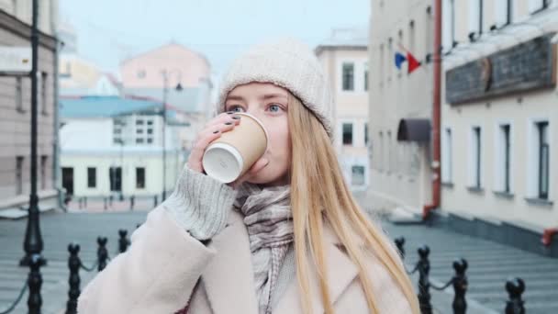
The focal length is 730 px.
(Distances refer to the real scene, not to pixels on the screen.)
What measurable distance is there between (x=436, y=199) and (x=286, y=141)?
21.7 meters

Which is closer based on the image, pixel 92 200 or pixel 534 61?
pixel 534 61

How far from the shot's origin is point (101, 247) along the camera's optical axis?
998 centimetres

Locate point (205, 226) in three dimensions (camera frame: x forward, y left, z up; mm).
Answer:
(1943, 196, -184)

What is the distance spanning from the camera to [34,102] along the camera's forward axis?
41.9ft

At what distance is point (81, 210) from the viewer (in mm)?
39750

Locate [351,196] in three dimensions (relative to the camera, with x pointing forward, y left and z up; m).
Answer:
(2.25, -0.22, -0.12)

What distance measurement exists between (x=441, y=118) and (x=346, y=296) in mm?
21343

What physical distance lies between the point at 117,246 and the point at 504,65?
31.8ft

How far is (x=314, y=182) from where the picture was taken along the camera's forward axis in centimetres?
217

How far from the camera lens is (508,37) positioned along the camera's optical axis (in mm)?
16672

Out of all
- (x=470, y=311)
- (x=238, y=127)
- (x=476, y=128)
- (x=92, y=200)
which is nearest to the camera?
(x=238, y=127)

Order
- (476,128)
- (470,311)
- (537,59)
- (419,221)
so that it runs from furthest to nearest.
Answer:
(419,221)
(476,128)
(537,59)
(470,311)

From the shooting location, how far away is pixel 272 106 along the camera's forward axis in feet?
7.18

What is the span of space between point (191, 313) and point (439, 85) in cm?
2158

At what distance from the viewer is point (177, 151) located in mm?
57188

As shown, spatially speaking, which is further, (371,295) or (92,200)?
(92,200)

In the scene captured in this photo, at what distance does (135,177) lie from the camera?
5712 cm

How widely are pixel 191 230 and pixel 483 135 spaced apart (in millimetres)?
17799

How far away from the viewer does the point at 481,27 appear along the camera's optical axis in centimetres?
1892

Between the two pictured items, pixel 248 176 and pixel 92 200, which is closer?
pixel 248 176

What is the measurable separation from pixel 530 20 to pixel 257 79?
46.7 feet

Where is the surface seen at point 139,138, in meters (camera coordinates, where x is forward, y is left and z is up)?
(58.28, 11.08, 1.50)
